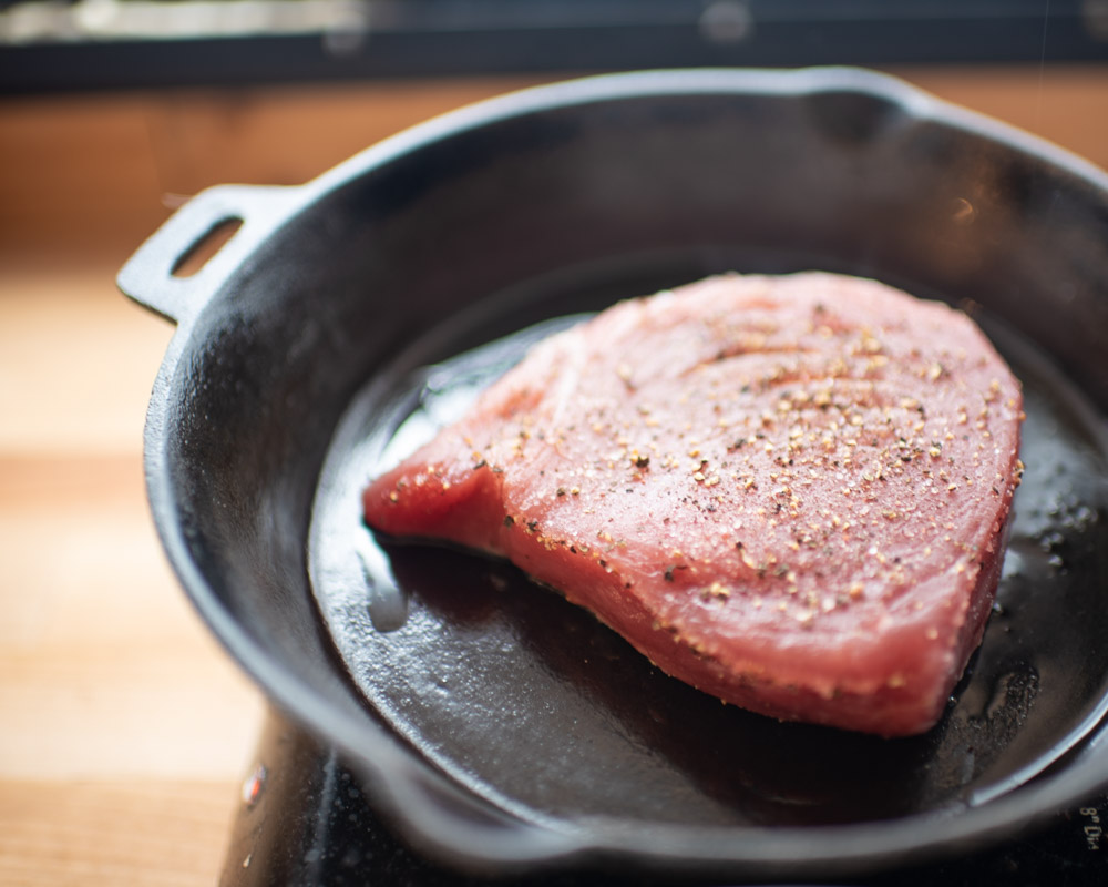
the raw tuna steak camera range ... 31.3 centimeters.
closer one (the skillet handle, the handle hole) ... The skillet handle.
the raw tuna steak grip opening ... 10.0 centimeters.
